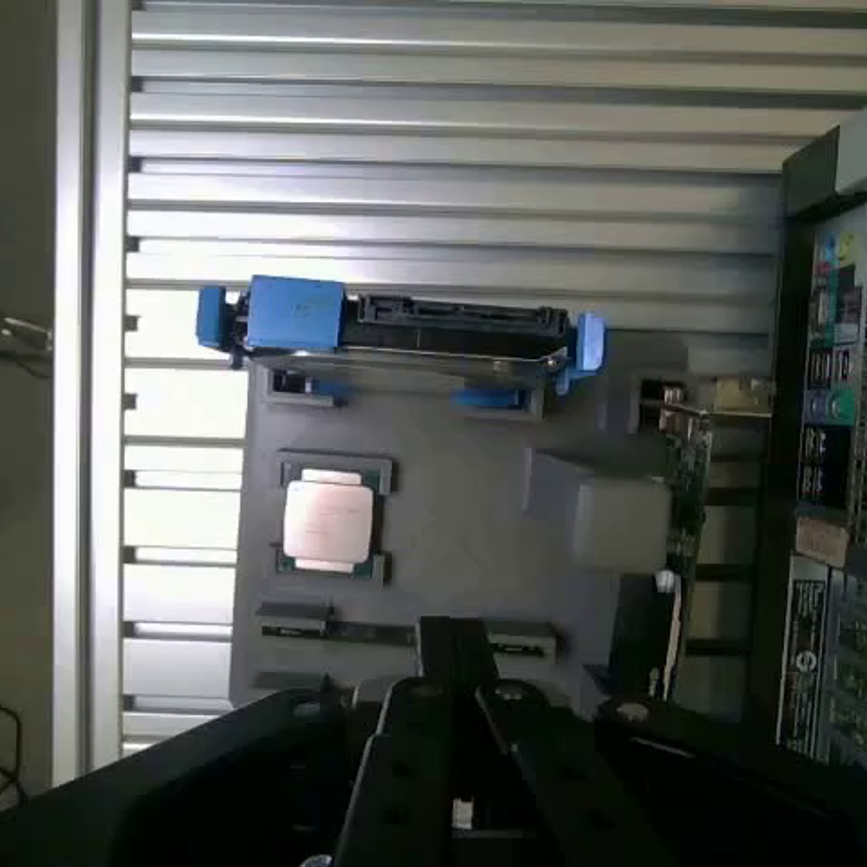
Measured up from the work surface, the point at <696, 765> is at 27.1 cm.
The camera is 36.4 cm above the work surface.
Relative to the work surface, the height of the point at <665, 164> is 0.0 cm.
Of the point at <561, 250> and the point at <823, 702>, the point at <561, 250> is lower.
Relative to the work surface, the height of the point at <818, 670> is 1.7 cm.
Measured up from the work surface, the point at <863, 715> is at 5.1 cm.
